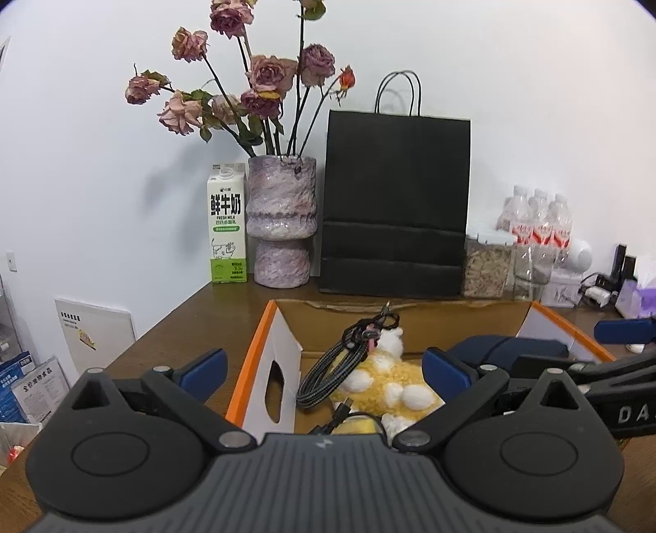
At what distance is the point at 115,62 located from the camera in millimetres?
552

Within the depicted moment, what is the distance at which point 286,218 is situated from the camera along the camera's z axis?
1.701 ft

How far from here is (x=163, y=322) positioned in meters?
0.409

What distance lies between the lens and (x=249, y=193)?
530mm

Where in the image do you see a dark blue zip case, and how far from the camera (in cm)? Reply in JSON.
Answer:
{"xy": [513, 349], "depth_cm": 24.6}

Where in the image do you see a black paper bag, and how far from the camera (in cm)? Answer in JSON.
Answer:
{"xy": [394, 205], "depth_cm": 50.5}

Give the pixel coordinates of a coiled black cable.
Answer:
(332,369)

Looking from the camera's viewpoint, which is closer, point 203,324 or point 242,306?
point 203,324

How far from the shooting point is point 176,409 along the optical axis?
67mm

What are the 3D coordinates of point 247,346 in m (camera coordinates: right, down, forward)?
(-0.098, 0.090, 0.367)

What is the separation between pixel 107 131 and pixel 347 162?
68.2cm

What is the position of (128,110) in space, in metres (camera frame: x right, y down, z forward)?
(-0.519, -0.430, 0.596)

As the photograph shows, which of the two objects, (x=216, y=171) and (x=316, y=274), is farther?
(x=316, y=274)

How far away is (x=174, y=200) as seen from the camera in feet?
2.151

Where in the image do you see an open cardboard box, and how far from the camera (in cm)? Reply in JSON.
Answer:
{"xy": [263, 349], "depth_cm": 23.9}

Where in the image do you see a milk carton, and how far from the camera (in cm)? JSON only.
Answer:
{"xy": [228, 226], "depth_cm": 55.8}

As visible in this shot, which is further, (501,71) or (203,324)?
(501,71)

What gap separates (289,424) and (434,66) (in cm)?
68.2

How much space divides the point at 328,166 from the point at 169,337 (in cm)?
36.9

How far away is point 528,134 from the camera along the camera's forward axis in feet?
1.720

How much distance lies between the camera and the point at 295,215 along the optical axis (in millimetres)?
520

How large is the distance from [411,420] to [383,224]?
14.30 inches
